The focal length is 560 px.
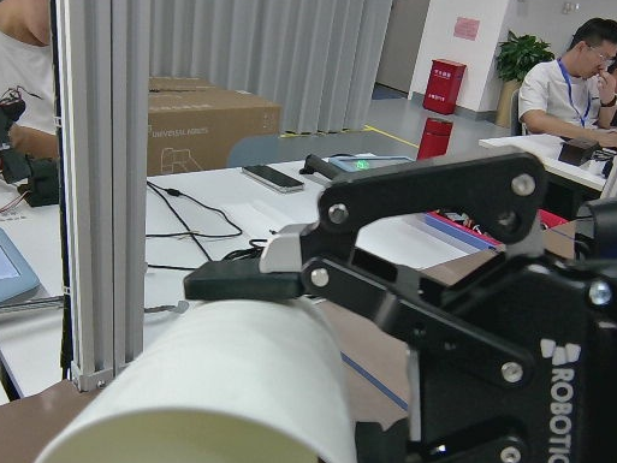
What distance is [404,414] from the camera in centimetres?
59.6

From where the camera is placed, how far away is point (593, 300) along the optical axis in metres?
0.15

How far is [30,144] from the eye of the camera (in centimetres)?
119.0

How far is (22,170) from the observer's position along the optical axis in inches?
41.77

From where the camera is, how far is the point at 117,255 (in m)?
0.50

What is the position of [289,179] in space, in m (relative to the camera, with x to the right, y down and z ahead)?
(-0.048, -0.128, 1.395)

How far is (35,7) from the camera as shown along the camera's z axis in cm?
133.4

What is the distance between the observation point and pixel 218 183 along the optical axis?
1.34 metres

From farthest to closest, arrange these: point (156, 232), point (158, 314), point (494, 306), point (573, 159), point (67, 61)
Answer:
point (573, 159), point (156, 232), point (158, 314), point (67, 61), point (494, 306)

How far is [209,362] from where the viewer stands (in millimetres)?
138

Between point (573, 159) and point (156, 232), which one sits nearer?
point (156, 232)

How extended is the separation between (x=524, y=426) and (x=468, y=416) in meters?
0.02

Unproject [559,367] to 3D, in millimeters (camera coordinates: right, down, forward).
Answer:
(69, 37, 151)

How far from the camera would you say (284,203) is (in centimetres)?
127.8

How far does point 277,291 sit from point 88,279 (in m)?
0.37

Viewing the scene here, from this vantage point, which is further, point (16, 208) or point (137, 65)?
point (16, 208)

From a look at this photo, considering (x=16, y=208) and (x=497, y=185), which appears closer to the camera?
(x=497, y=185)

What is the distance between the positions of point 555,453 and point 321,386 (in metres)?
0.07

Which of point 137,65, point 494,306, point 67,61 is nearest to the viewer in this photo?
point 494,306

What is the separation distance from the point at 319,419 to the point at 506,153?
0.09 meters

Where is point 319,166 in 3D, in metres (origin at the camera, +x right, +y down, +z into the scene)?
(0.029, -0.171, 1.480)

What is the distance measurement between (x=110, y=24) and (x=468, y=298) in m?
0.37

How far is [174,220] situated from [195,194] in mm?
150
